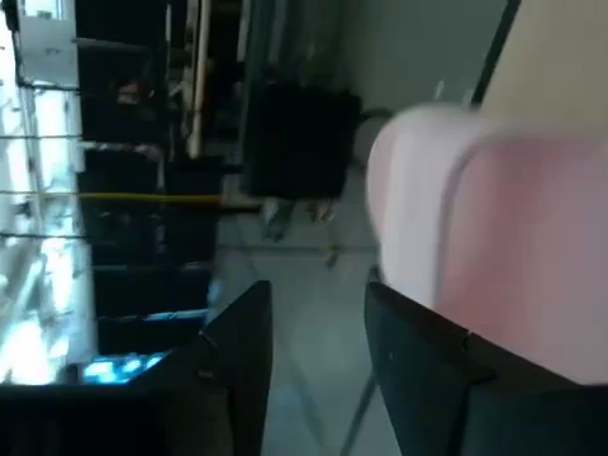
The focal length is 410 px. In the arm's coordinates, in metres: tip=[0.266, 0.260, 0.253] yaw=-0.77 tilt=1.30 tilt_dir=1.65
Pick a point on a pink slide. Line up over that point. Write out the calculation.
Pink slide: at (532, 241)
Spot straight below the gripper: (561, 317)
Error right in the picture ≈ 0.002 m
Error up in the picture ≈ 0.025 m
Picture right, in the arm's axes = (cos(yaw), sin(yaw)) = (cos(-0.77), sin(-0.77)) = (0.718, -0.696)
Picture up, in the arm's axes = (-sin(yaw), cos(yaw)) = (0.696, 0.718)
Move = error right × picture right + error up × picture up = 0.002 × (0.718, -0.696) + 0.025 × (0.696, 0.718) = (0.019, 0.017) m
Target = tip + move = (0.266, 0.260) + (0.019, 0.017) = (0.285, 0.277) m
Length of the move = √(0.019² + 0.017²) = 0.025 m
Lined up to begin with (within 0.02 m)? 0.025 ≥ 0.02, so no
